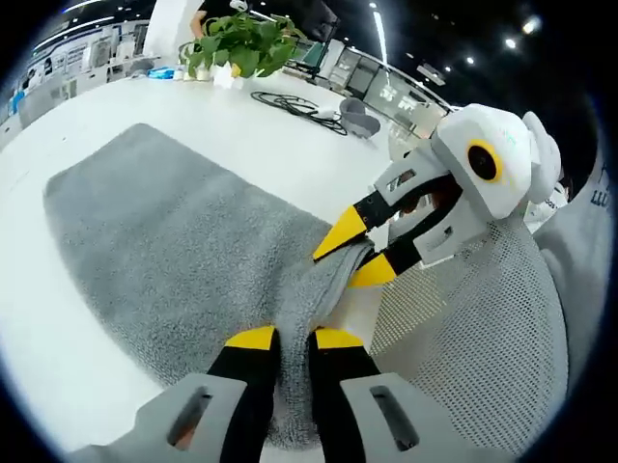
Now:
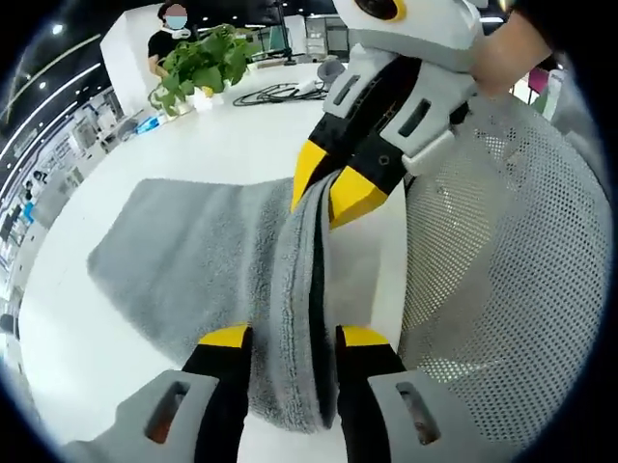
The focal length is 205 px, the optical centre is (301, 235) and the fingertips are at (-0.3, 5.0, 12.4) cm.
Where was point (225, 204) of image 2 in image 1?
[230, 194]
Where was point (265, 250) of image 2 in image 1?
[274, 269]
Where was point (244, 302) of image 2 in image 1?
[241, 312]
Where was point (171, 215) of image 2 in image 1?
[163, 175]
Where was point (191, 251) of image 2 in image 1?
[177, 227]
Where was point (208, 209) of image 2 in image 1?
[207, 190]
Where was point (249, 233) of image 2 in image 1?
[256, 241]
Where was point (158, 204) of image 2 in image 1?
[152, 155]
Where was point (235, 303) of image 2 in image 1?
[222, 307]
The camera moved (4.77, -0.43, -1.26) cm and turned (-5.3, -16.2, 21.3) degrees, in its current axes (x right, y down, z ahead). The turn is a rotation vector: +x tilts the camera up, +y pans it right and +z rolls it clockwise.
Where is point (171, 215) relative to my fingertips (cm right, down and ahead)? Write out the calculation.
Same point in image 1: (163, 175)
Lens distortion: too large to triangulate
Estimated depth: about 21.1 cm
Right of the camera: about -15.6 cm
Down from the camera: about -2.4 cm
From the fingertips = (right, down, depth) - fingertips = (-15.6, -2.4, 21.1) - (-0.3, 5.0, 12.4) = (-15.3, -7.4, 8.7) cm
Is that point where the fingertips would close? no
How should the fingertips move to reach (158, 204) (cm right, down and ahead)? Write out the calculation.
Same point in image 1: (152, 155)
Lens distortion: too large to triangulate
Estimated depth: about 22.6 cm
Right of the camera: about -19.2 cm
Down from the camera: about -4.2 cm
From the fingertips = (right, down, depth) - fingertips = (-19.2, -4.2, 22.6) - (-0.3, 5.0, 12.4) = (-18.9, -9.2, 10.2) cm
Is that point where the fingertips would close? no
